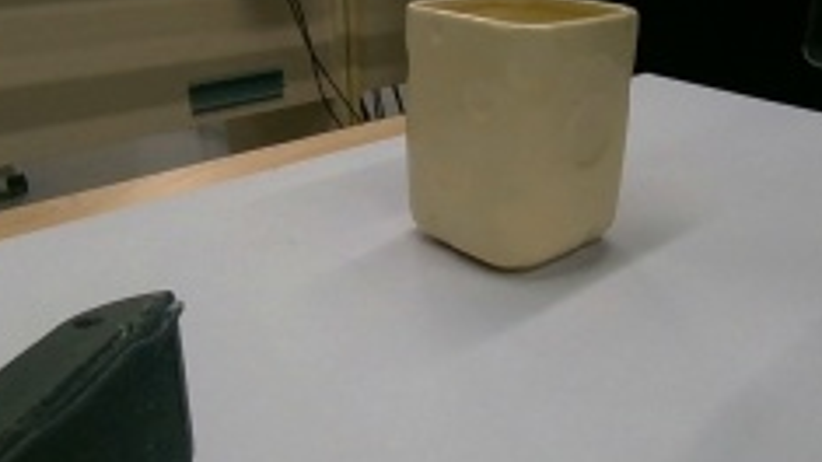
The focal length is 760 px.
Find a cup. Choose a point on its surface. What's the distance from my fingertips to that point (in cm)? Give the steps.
Where the fingertips would meet: pixel (535, 317), depth ≈ 11.2 cm
Cup: pixel (522, 124), depth ≈ 30.6 cm
Forward = object depth - fingertip depth = 30.6 - 11.2 = 19.4 cm
Right of the fingertips ≈ 1.4 cm
Down from the fingertips ≈ -6.6 cm
Distance = √(forward² + right² + down²) = √(19.4² + 1.4² + (-6.6)²) = 20.5 cm
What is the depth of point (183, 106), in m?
1.50
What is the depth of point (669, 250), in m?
0.37
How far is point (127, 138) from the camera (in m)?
1.44
